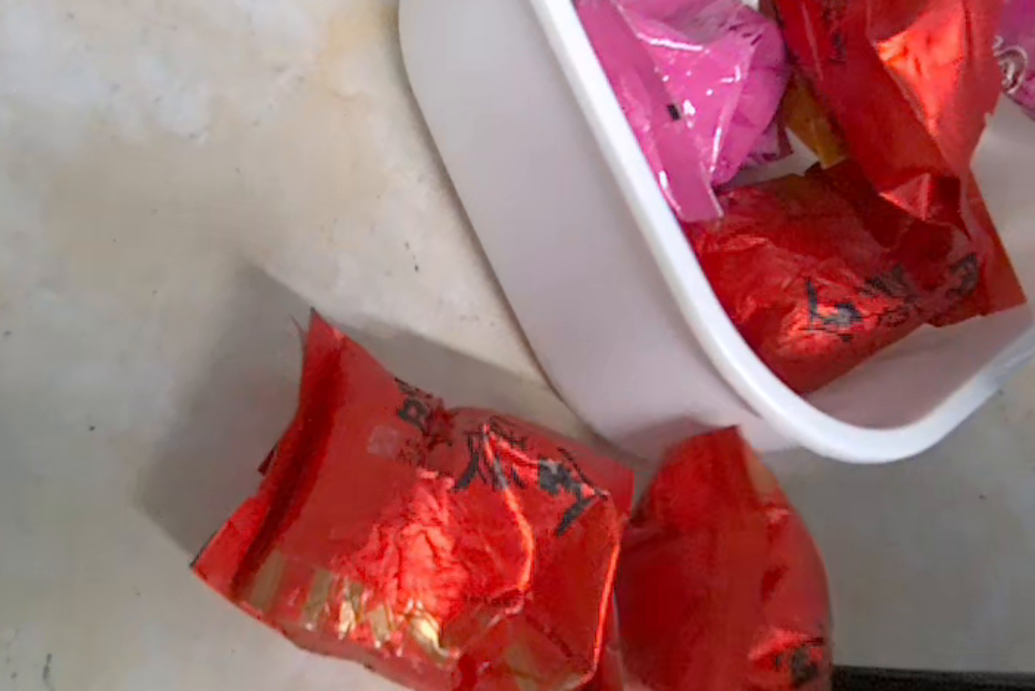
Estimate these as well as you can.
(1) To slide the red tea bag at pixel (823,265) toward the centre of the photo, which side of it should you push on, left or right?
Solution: right
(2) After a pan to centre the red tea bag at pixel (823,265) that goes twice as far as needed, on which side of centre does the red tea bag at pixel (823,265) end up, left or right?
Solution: left
